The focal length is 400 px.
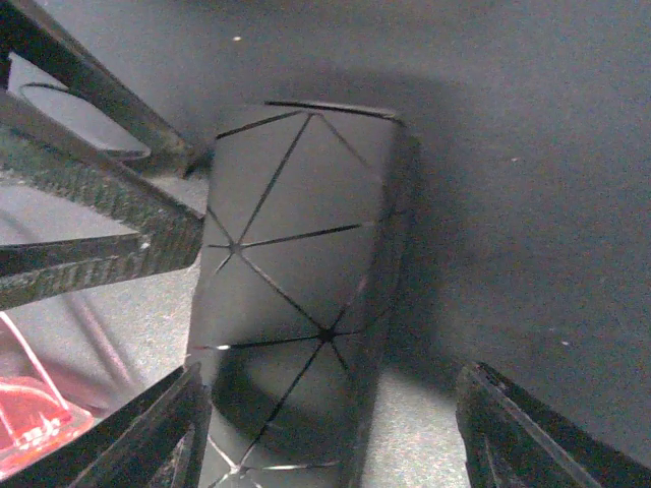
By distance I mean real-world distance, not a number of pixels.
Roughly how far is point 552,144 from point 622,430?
78mm

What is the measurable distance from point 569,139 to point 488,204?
0.087ft

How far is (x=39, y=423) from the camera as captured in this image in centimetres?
14.3

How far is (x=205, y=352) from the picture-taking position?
99 millimetres

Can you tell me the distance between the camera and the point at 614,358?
0.339ft

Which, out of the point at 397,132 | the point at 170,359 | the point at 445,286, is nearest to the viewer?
the point at 397,132

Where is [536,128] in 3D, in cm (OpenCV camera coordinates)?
(6.0, -3.2, 11.0)

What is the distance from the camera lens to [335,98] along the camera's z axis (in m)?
0.13

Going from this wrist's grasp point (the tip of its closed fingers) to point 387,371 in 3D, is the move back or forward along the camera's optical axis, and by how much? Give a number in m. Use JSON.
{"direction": "forward", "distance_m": 0.028}

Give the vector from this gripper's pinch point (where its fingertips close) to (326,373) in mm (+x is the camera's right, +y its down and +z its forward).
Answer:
(-2, -3, -3)

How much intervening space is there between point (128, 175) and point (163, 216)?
0.01 metres

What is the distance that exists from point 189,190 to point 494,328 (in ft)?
0.38

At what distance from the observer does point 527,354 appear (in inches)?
4.35

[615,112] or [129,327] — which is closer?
[615,112]

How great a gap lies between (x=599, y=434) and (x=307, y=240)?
93 millimetres

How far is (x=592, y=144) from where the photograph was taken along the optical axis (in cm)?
10.5

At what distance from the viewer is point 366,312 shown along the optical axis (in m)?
0.09

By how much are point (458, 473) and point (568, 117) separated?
10.6 centimetres

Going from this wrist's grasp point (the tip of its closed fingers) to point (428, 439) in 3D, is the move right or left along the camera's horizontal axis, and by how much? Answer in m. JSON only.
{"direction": "right", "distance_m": 0.030}

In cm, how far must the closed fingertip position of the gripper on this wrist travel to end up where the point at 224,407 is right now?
2.7

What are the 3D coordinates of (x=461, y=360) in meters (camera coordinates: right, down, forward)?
(0.041, 0.034, 0.116)

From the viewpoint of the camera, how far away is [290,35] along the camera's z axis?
0.14 meters

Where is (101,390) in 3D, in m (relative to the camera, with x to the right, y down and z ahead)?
(-0.093, 0.061, 0.166)

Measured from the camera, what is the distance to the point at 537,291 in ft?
0.36

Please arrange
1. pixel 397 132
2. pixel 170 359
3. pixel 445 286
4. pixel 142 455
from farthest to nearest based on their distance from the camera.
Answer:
1. pixel 170 359
2. pixel 445 286
3. pixel 397 132
4. pixel 142 455

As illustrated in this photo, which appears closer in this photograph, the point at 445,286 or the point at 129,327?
the point at 445,286

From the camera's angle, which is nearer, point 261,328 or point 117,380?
point 261,328
